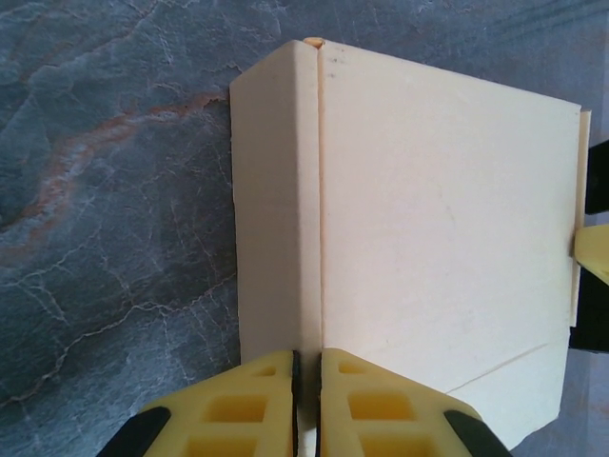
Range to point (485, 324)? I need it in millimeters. ~135 millimeters
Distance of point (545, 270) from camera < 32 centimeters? Yes
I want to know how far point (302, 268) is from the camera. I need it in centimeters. ~8.9 centimeters
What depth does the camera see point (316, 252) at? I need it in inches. ~3.5 inches
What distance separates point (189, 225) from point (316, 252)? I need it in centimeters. ~4.2 centimeters
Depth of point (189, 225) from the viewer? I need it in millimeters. ~110 millimeters
